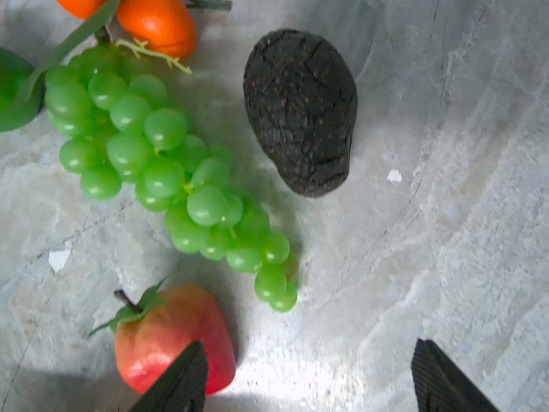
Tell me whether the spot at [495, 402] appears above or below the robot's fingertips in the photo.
The spot at [495, 402] appears below the robot's fingertips in the photo.
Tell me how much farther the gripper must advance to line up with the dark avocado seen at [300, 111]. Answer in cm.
It's 7.3 centimetres.
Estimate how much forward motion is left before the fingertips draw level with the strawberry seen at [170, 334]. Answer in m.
I'd say 0.048 metres.
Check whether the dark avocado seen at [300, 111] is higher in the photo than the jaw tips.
Yes.
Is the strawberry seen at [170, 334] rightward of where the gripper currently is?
No
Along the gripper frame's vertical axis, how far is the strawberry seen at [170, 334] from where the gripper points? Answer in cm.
Move 5.0 centimetres down.
